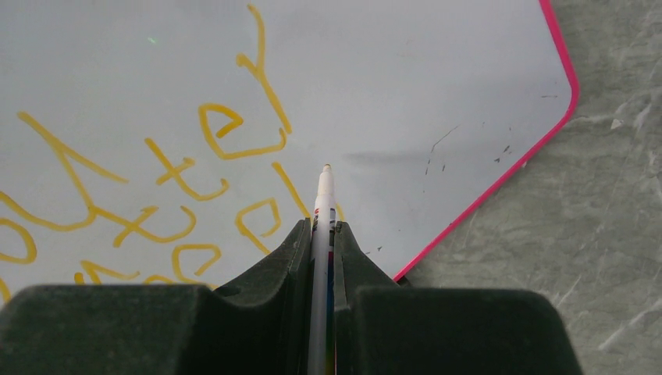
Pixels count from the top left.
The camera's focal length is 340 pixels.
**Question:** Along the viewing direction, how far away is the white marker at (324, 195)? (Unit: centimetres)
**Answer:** roughly 16.2 cm

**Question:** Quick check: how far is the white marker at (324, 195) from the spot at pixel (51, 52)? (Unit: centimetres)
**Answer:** roughly 13.1 cm

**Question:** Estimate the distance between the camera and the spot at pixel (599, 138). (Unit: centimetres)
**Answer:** roughly 26.9 cm

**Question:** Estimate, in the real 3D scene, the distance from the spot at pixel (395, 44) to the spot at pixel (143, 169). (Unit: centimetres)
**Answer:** roughly 14.7 cm

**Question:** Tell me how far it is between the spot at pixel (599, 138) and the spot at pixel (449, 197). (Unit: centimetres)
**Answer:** roughly 13.9 cm

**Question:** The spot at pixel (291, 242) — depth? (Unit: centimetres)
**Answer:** roughly 11.3 cm

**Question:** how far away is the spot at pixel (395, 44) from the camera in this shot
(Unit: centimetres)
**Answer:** roughly 17.9 cm

